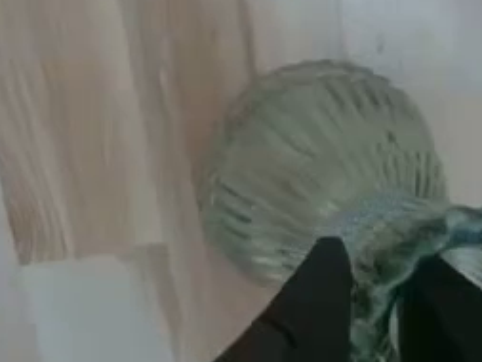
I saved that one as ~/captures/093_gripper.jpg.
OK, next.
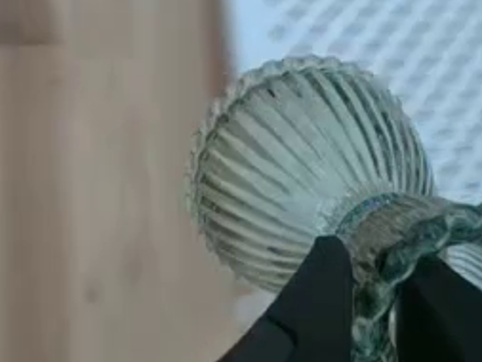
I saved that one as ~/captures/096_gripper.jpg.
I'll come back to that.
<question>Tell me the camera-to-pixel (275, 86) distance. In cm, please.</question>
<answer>Roughly 13.9 cm</answer>
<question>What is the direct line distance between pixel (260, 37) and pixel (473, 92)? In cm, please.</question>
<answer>Roughly 9.4 cm</answer>
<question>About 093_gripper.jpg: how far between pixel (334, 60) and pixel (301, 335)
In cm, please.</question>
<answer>Roughly 11.3 cm</answer>
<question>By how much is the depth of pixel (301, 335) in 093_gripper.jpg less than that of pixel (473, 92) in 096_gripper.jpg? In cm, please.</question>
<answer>18.6 cm</answer>
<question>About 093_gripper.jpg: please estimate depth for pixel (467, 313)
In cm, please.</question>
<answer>Roughly 7.3 cm</answer>
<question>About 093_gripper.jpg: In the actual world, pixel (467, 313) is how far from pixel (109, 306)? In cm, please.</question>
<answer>Roughly 13.3 cm</answer>
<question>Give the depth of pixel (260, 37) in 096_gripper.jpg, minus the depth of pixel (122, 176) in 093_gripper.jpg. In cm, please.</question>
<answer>7.1 cm</answer>
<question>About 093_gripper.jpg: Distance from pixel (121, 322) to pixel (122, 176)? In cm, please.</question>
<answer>Roughly 4.4 cm</answer>
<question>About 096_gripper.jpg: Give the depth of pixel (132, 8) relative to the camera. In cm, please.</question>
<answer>Roughly 41.1 cm</answer>
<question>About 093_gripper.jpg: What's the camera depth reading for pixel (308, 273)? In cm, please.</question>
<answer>Roughly 8.8 cm</answer>
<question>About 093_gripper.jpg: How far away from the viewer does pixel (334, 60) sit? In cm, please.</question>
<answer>Roughly 16.9 cm</answer>
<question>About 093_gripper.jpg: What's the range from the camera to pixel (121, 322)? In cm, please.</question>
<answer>Roughly 18.8 cm</answer>
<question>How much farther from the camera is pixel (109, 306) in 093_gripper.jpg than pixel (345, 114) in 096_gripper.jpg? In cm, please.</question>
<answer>4.9 cm</answer>
